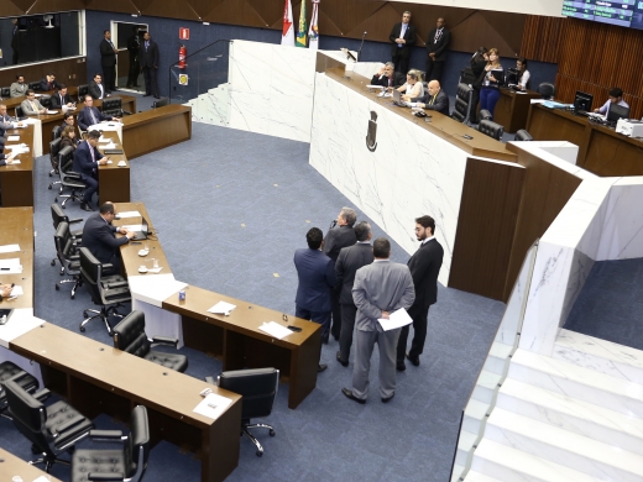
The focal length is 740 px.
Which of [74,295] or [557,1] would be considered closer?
[74,295]

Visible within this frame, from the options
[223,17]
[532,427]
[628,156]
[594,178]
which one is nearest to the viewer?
[532,427]

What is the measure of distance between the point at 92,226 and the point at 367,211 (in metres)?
5.04

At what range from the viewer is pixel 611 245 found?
9142mm

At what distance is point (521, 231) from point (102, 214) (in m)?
4.95

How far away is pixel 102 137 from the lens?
1327 centimetres

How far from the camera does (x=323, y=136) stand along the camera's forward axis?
14201 mm

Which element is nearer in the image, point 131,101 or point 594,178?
point 594,178

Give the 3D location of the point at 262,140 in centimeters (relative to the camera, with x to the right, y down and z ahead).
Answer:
(-131, -225, 1654)

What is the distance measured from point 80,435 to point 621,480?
4130mm

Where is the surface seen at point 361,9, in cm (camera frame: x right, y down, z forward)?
(95, -556, 1803)

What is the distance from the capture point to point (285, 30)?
715 inches

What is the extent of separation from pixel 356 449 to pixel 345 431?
266 mm

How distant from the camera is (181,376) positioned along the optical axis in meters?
6.24

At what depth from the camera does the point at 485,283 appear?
376 inches

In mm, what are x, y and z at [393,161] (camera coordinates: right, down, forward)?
(1066, -1190, 11261)

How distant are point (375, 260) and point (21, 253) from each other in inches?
164

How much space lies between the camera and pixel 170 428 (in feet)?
20.9

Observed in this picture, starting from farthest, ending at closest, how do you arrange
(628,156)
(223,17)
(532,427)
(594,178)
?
(223,17) → (628,156) → (594,178) → (532,427)

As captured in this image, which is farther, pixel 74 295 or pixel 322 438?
pixel 74 295

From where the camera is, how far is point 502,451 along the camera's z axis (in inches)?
233

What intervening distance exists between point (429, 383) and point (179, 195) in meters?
6.41

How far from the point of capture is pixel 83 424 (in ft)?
19.7
